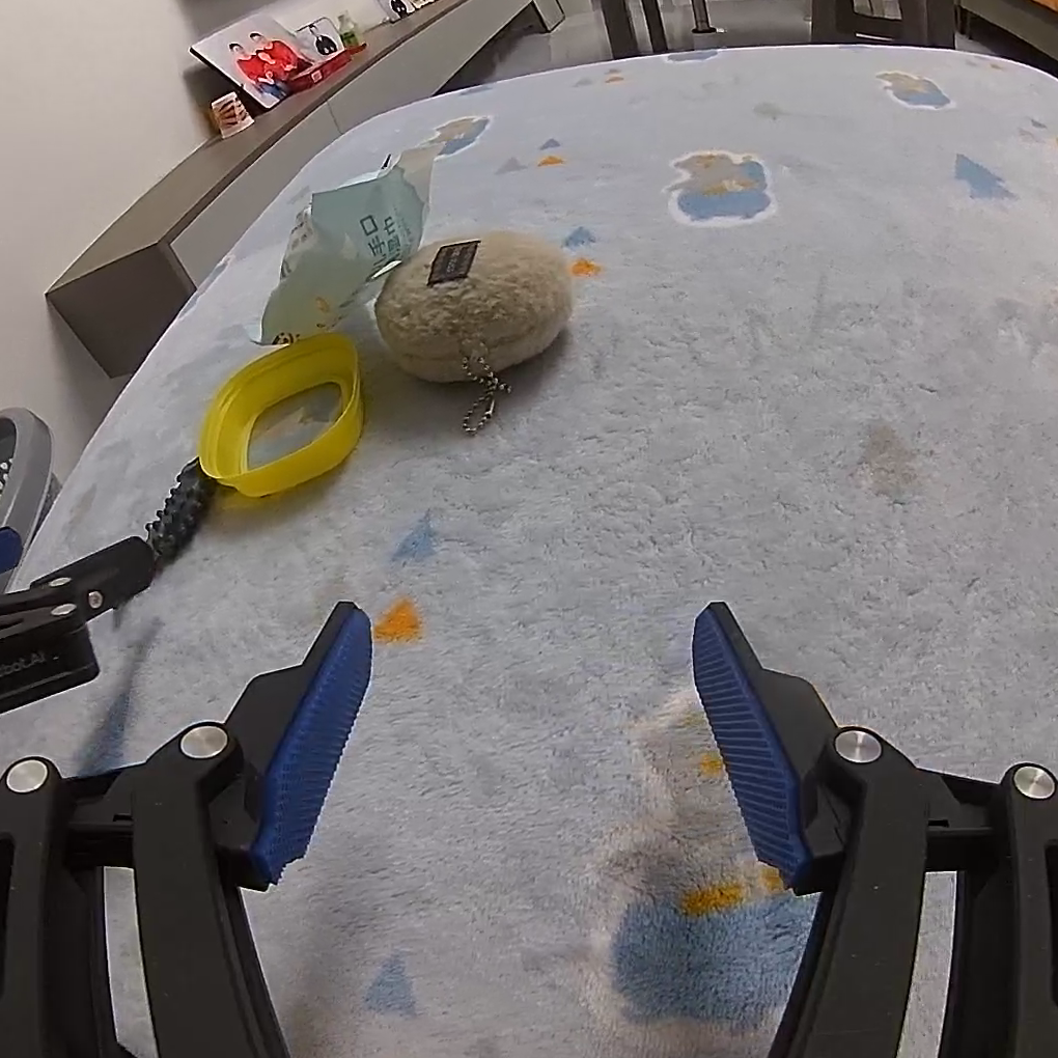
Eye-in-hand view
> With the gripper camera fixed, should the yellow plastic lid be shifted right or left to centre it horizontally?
right
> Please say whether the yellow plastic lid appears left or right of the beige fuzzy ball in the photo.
left
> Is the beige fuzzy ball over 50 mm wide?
Yes.
